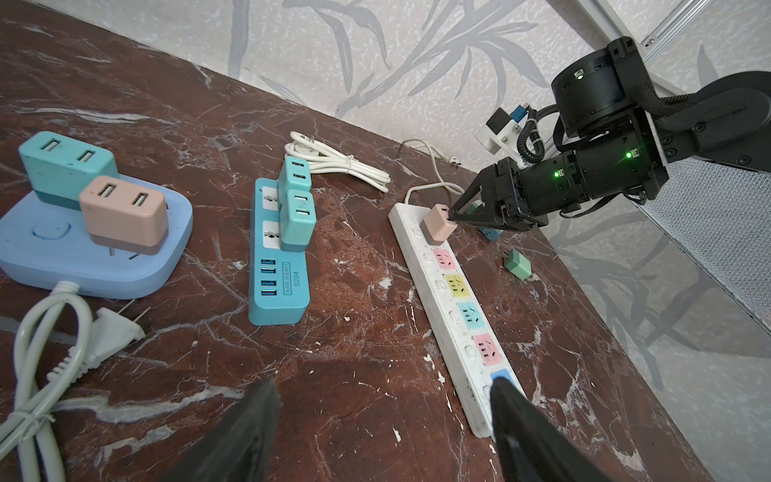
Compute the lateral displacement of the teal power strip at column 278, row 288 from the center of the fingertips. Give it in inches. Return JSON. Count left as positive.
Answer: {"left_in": 3.8}
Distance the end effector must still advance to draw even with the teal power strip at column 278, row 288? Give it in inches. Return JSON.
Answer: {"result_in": 5.7}
